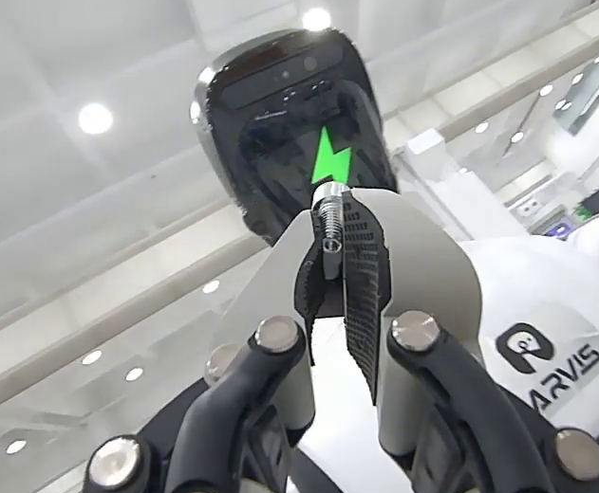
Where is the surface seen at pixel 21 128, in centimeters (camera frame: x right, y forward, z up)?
(-214.6, 375.5, 91.0)

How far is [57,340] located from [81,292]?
0.486 m

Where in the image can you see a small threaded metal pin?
(328, 209)

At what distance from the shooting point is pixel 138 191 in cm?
464.3

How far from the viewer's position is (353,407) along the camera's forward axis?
0.323 meters

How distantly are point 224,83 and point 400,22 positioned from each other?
486.1 centimetres

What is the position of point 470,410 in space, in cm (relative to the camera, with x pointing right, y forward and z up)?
(2.7, 7.1, -2.7)

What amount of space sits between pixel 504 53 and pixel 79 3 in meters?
4.855

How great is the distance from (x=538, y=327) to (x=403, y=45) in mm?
5166

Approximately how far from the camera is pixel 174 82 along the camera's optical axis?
4019mm

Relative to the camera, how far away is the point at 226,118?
35.9 cm

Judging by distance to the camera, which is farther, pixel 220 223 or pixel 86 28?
pixel 220 223

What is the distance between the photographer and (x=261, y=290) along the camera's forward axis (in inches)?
4.04

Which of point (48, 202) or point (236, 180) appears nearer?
point (236, 180)

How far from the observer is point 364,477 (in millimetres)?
283

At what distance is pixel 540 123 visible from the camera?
6.633 meters

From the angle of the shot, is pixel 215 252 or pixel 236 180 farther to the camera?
pixel 215 252

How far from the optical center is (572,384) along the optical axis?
249mm
